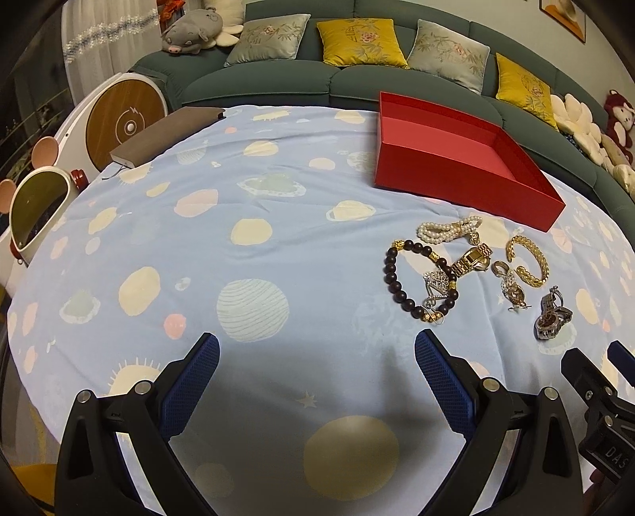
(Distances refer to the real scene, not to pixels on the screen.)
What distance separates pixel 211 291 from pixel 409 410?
149 millimetres

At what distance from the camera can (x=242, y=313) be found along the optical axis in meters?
0.152

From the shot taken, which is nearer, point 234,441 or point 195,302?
point 234,441

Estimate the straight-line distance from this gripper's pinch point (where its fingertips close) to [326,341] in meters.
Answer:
0.016

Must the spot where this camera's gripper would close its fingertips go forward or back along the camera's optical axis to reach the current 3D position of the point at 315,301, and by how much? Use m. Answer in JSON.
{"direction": "forward", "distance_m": 0.028}

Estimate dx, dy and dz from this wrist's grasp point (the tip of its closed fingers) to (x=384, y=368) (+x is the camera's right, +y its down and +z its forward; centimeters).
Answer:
(3.9, 2.5, 0.2)

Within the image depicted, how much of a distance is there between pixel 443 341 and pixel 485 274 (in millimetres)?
79

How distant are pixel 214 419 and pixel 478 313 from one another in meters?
0.189

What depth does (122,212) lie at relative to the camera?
21.8 cm

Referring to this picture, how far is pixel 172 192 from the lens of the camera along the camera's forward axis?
0.233 metres

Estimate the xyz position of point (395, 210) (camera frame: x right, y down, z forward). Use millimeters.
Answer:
(70, -51, 214)

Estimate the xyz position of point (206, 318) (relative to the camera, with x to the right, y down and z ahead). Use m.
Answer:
(-0.074, 0.034, 0.149)

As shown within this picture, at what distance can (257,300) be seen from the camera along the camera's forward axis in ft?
0.517

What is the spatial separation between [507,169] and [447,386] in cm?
39.6

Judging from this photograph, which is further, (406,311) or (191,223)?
(191,223)

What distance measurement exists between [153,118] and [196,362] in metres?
1.193

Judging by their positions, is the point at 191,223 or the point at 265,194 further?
the point at 265,194

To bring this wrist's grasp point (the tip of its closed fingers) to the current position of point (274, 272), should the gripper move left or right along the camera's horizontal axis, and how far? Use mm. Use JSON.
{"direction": "left", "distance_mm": 31}

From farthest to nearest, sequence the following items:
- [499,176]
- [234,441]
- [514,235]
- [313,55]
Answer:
[313,55]
[514,235]
[499,176]
[234,441]

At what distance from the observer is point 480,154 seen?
312 mm

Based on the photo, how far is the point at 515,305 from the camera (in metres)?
0.154

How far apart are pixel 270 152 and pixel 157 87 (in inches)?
40.38

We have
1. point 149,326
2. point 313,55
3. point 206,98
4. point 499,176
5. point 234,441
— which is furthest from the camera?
point 313,55

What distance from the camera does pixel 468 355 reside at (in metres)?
0.134

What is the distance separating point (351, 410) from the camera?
118 mm

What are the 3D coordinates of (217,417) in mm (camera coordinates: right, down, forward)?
(-57, 85, 112)

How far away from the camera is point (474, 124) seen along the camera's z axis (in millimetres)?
320
